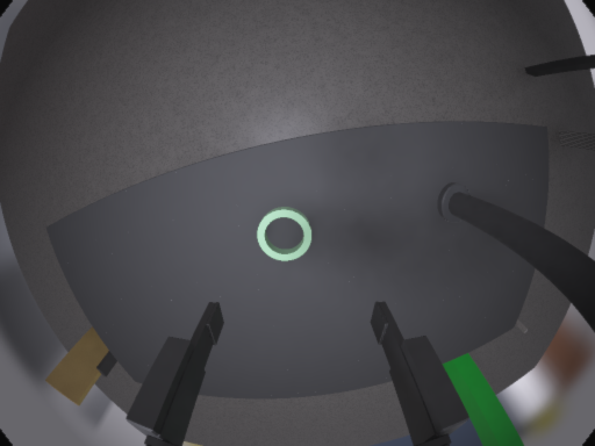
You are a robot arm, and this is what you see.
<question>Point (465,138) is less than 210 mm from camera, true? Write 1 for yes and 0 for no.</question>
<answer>0</answer>
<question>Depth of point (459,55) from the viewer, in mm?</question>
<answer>About 862 mm.</answer>
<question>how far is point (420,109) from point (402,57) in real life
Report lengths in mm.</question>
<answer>About 320 mm.</answer>
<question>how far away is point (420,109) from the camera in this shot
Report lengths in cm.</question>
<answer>About 100.0 cm.</answer>
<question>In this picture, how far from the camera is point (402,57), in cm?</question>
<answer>About 91.0 cm.</answer>
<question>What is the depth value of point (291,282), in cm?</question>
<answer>About 48.5 cm.</answer>
